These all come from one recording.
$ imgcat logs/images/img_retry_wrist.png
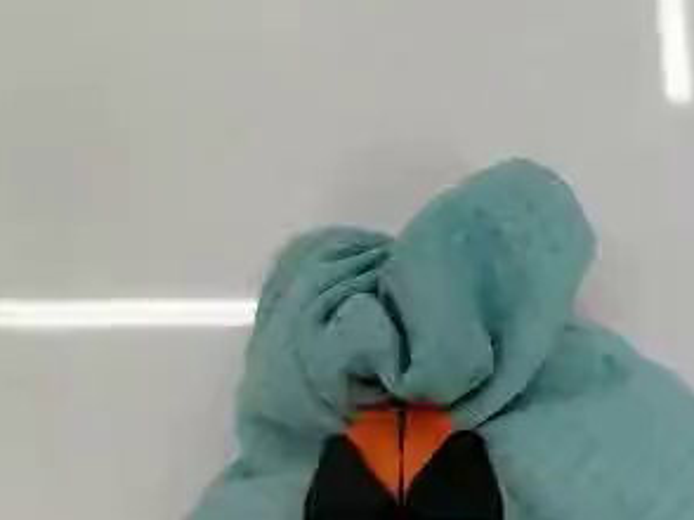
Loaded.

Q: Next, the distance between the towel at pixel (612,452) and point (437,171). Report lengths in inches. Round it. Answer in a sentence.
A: The distance separating the towel at pixel (612,452) and point (437,171) is roughly 5 in.
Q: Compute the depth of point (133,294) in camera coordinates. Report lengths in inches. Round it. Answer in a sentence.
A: Seen from the camera, point (133,294) lies at a depth of 9 in.
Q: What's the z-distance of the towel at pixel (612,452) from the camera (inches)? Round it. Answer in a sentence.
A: From the viewpoint of this photo, the towel at pixel (612,452) is 7 in away.
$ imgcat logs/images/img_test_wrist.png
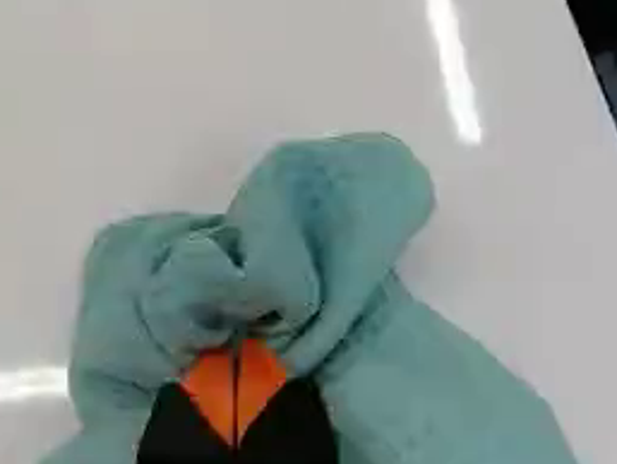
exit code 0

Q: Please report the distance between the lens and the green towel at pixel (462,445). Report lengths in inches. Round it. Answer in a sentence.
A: The camera sees the green towel at pixel (462,445) at a depth of 7 in.
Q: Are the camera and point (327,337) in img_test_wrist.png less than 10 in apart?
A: Yes
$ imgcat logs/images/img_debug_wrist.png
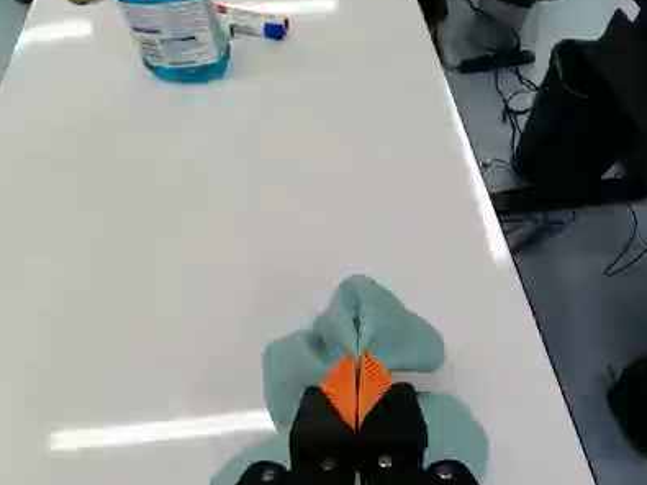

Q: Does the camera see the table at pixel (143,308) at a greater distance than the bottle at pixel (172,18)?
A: No
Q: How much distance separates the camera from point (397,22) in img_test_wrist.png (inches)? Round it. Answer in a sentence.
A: Point (397,22) in img_test_wrist.png appears at a camera distance of 11 in.
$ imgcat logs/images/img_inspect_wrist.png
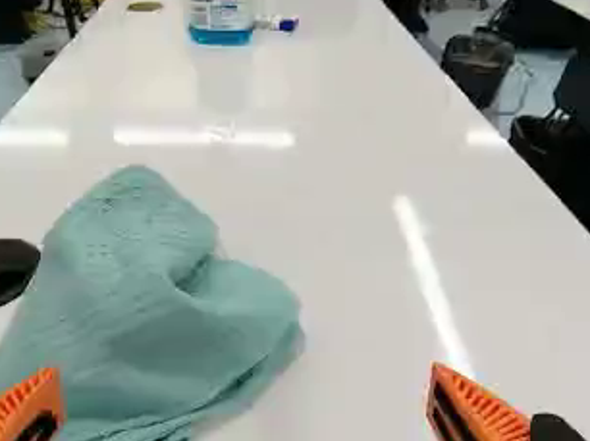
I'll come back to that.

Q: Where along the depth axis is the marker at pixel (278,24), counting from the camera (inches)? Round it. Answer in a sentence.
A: The z-distance from the camera to the marker at pixel (278,24) is 35 in.
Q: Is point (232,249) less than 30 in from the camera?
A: Yes
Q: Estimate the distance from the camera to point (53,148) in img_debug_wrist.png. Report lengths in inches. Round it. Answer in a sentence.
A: From where the picture was taken, point (53,148) in img_debug_wrist.png is about 20 in away.
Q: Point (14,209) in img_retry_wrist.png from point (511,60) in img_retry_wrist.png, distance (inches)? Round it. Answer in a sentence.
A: The distance separating point (14,209) in img_retry_wrist.png and point (511,60) in img_retry_wrist.png is roughly 8 in.
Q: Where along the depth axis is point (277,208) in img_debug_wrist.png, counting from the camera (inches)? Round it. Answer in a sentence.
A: Point (277,208) in img_debug_wrist.png lies at roughly 17 in from the camera.
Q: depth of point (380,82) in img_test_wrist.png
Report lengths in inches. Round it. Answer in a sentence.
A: Looking through the camera, point (380,82) in img_test_wrist.png is about 11 in away.
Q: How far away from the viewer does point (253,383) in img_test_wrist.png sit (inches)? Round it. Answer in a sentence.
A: From the lens, point (253,383) in img_test_wrist.png is about 6 in away.
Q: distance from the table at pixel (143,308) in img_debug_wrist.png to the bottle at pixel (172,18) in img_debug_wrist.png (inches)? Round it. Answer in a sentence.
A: As the crow flies, the table at pixel (143,308) in img_debug_wrist.png to the bottle at pixel (172,18) in img_debug_wrist.png is 13 in.
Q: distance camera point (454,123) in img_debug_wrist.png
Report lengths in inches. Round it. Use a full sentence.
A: The distance between the camera and point (454,123) in img_debug_wrist.png comes out to 20 in.
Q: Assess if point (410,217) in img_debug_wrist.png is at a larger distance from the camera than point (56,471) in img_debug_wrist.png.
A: Yes
